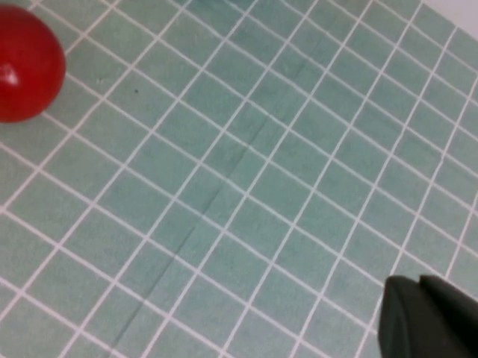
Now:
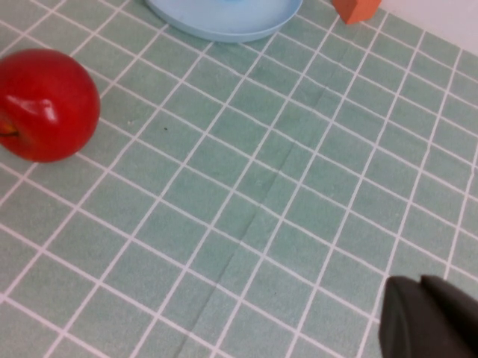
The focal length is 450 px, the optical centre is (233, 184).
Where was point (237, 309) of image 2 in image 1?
[193, 281]
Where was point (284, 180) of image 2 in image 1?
[253, 156]
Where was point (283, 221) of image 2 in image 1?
[247, 198]
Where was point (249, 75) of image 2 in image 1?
[230, 38]
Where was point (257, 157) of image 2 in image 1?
[228, 129]
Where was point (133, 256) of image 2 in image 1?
[94, 222]
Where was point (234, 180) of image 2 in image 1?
[203, 151]
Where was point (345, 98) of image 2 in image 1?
[327, 71]
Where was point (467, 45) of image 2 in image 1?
[461, 22]
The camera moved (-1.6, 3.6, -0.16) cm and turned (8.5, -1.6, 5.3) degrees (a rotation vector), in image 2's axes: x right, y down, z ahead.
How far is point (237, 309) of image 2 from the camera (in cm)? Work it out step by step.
Same point in image 1: (193, 281)
Lens distortion: small
With the camera's turn undone = (193, 281) rotated by (-8.5, 1.6, -5.3) degrees = (217, 356)
Parallax in y = 356 - 309 = 47 px
Pixels from centre = 356 - 184 = 172 px
Depth = (focal length * move down - pixels from centre * move ahead) / parallax = (450 * 3.6 - 172 * (-0.16)) / 47 = (1620 - (-27.52)) / 47 = 1647.52 / 47 = 35.1 cm
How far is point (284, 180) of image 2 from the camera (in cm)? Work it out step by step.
Same point in image 1: (253, 156)
Lens distortion: small
With the camera's turn undone = (253, 156) rotated by (-8.5, 1.6, -5.3) degrees = (266, 220)
Parallax in y = 220 - 180 = 40 px
Pixels from centre = 220 - 184 = 36 px
Depth = (focal length * move down - pixels from centre * move ahead) / parallax = (450 * 3.6 - 36 * (-0.16)) / 40 = (1620 - (-5.76)) / 40 = 1625.76 / 40 = 40.6 cm
